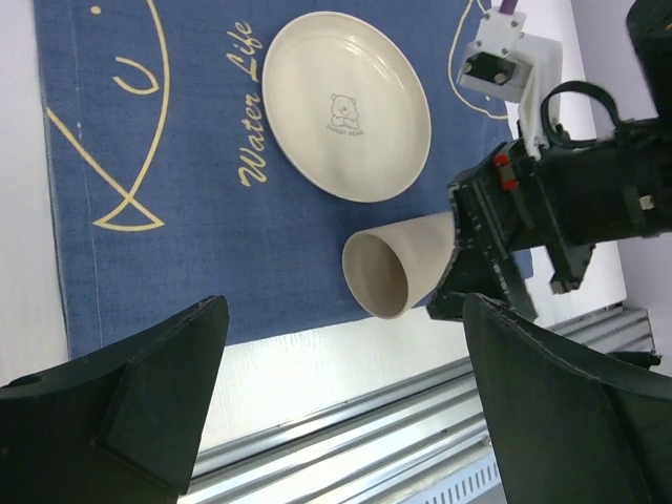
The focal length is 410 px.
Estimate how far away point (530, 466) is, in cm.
9.5
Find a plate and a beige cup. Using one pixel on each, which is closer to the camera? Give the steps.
Plate: pixel (347, 105), depth ≈ 43.2 cm
Beige cup: pixel (414, 242), depth ≈ 36.7 cm
Compare the depths: 36.7 < 43.2
Answer: beige cup
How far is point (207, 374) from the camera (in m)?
0.128
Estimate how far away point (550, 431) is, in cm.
8.6
